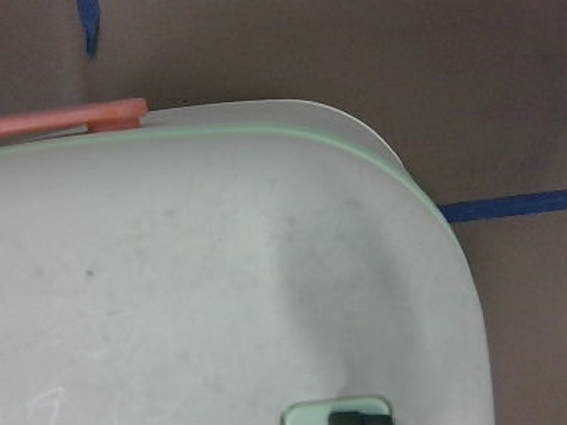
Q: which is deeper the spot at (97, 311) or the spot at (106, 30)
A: spot at (106, 30)
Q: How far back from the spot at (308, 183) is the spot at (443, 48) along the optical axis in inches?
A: 6.3
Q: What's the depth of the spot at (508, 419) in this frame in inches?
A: 14.0
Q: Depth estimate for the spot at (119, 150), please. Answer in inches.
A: 6.4
